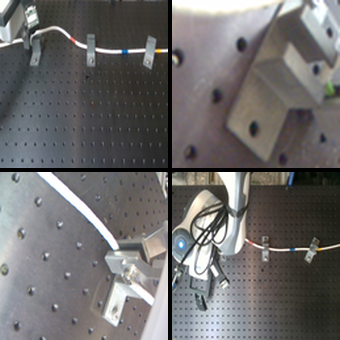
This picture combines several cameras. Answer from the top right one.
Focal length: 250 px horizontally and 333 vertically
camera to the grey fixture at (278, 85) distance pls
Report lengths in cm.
It's roughly 12.6 cm from the lens.
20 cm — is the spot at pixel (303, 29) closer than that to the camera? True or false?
true
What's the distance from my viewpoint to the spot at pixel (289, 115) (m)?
Roughly 0.144 m from the viewpoint.
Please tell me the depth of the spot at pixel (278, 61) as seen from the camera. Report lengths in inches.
4.3 in or so.
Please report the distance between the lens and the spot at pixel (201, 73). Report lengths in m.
Depth: 0.116 m.
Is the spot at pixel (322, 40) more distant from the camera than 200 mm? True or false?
false
